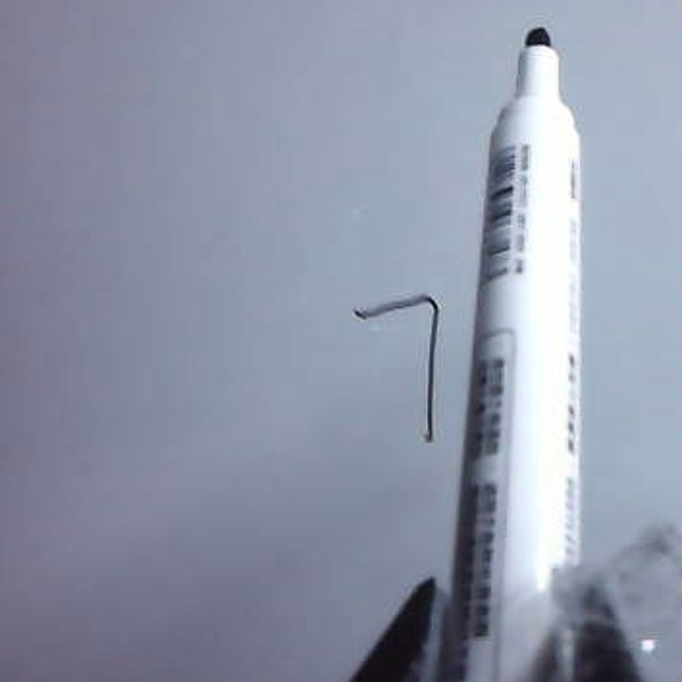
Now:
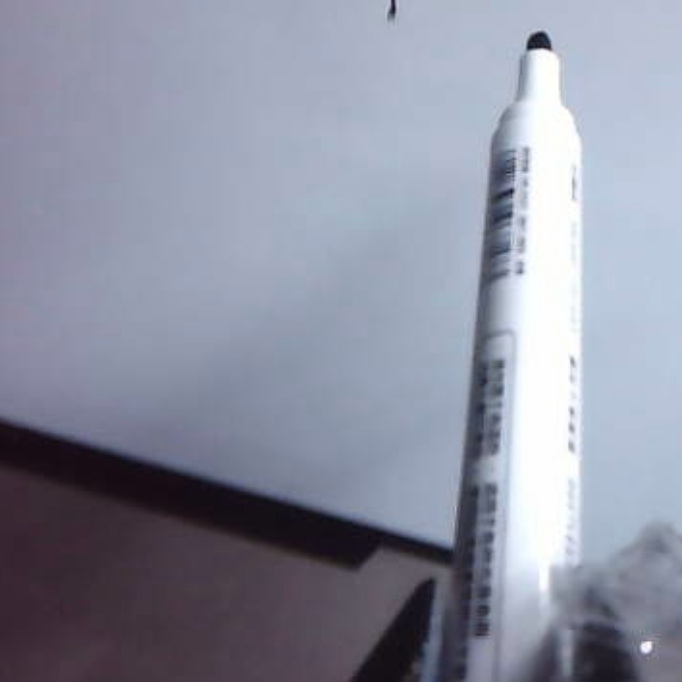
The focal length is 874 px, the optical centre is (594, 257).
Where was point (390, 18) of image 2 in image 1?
[425, 444]
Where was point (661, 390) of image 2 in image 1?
out of view
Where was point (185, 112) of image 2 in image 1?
[239, 519]
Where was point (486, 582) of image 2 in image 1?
on the gripper
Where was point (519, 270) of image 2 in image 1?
moved
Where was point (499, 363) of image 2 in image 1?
moved
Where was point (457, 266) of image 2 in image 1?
hidden
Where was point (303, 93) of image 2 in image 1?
[346, 505]
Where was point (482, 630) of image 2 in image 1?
on the gripper
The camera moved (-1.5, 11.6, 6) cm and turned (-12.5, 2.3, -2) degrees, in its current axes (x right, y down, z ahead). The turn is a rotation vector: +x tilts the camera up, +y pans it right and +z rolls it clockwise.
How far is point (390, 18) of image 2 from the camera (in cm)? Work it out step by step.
Same point in image 1: (425, 444)
Lens distortion: small
Corrected for the turn = (425, 444) rotated by (12.5, -2.3, 2) degrees = (389, 245)
Disparity in y = 245 - 18 = 227 px
Pixels from centre = 245 - 257 = -12 px
Depth = (focal length * move down - pixels from centre * move ahead) / disparity = (874 * 11.6 - (-12) * 6) / 227 = (10138.4 - (-72)) / 227 = 10210.4 / 227 = 45.0 cm
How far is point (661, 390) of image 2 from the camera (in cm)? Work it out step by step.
Same point in image 1: out of view, so can't triangulate
Depth by eye ~ 49.4 cm
